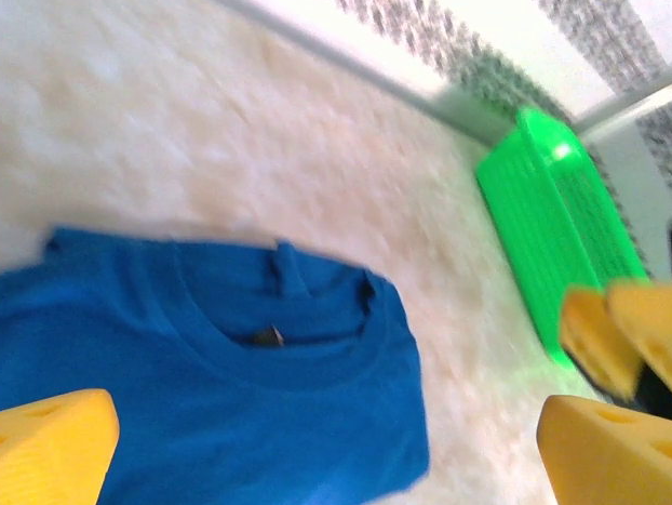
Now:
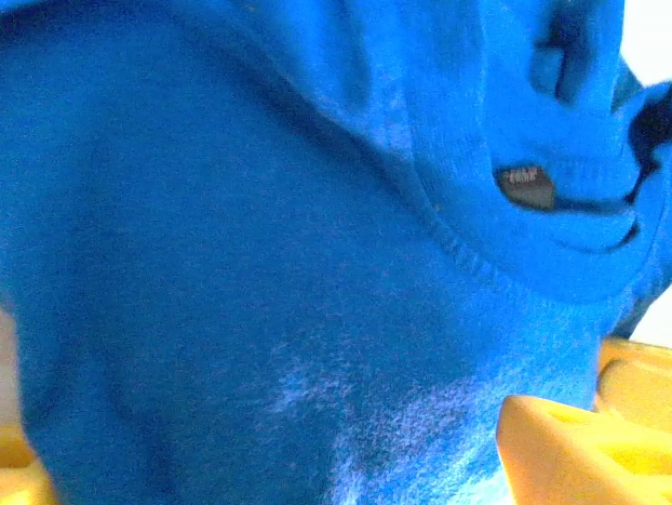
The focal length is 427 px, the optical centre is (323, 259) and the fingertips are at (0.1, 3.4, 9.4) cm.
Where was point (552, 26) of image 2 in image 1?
[269, 264]
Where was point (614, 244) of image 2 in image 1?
[333, 355]
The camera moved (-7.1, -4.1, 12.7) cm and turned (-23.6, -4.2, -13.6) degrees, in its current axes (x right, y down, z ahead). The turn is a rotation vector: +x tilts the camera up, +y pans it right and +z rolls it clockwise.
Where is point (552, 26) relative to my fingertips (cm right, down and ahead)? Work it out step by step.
Match in image 1: (269, 264)
Lens distortion: small
Without the rotation = (269, 264) rotated by (23.6, 4.2, 13.6) degrees = (320, 70)
Shift in x = 320 - 552 = -232 px
Pixels from centre = 320 - 323 = -3 px
Depth = (focal length × move right - pixels from centre × move ahead) / shift = (427 × (-7.1) - (-3) × 12.7) / (-232) = (-3031.7 - (-38.1)) / (-232) = -2993.6 / (-232) = 12.9 cm
Right of the camera ≈ 7.0 cm
Down from the camera ≈ -7.2 cm
Offset = (right, down, depth) - fingertips = (7.0, -7.2, 12.9) - (0.1, 3.4, 9.4) = (6.9, -10.6, 3.5) cm
Between the fingers? no
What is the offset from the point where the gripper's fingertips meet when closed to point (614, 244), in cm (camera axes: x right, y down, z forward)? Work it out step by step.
Match in image 1: (333, 355)
Lens distortion: small
Without the rotation = (333, 355) rotated by (23.6, 4.2, 13.6) degrees = (363, 182)
Shift in x = 363 - 614 = -251 px
Pixels from centre = 363 - 323 = 40 px
Depth = (focal length × move right - pixels from centre × move ahead) / shift = (427 × (-7.1) - 40 × 12.7) / (-251) = (-3031.7 - 508) / (-251) = -3539.7 / (-251) = 14.1 cm
Right of the camera = (x - centre x) × depth / focal length = (614 - 323) × 14.1 / 427 = 9.6 cm
Down from the camera = (y - centre y) × depth / focal length = (244 - 259) × 14.1 / 427 = -0.5 cm
Offset = (right, down, depth) - fingertips = (9.6, -0.5, 14.1) - (0.1, 3.4, 9.4) = (9.5, -3.9, 4.7) cm
Between the fingers? no
